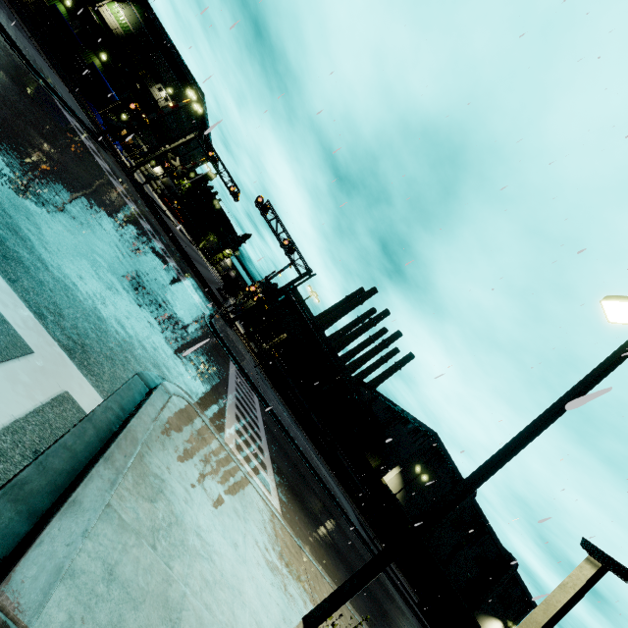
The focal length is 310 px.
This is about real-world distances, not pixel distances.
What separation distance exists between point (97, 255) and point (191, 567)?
7.55 meters

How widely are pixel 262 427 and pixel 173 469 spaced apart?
1028 cm

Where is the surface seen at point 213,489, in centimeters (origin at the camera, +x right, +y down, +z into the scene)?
(-171, 297, 533)

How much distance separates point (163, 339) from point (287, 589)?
653 centimetres

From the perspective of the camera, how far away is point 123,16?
45906mm

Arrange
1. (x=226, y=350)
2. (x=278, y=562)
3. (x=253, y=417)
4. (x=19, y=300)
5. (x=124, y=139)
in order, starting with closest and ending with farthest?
(x=19, y=300) → (x=278, y=562) → (x=253, y=417) → (x=226, y=350) → (x=124, y=139)

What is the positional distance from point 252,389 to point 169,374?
1128 centimetres

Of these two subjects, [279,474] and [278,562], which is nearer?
[278,562]

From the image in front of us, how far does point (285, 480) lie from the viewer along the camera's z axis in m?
12.0

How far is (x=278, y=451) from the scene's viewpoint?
46.5 feet

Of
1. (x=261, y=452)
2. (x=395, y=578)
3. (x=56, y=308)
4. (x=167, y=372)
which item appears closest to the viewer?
(x=56, y=308)

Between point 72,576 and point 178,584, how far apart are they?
1.32 metres

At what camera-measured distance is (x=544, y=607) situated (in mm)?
6383

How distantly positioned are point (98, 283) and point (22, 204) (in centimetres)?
189

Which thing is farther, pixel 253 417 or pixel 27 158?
pixel 253 417

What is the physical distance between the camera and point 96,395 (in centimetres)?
443

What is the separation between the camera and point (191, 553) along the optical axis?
3.76m

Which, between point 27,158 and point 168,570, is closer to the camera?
point 168,570

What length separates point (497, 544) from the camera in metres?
53.1

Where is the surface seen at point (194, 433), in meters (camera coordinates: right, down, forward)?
(-2.30, 2.30, 6.07)

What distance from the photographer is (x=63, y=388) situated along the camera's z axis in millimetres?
3906

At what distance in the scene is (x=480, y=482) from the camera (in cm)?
589

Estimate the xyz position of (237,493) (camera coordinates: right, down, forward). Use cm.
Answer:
(-151, 354, 621)
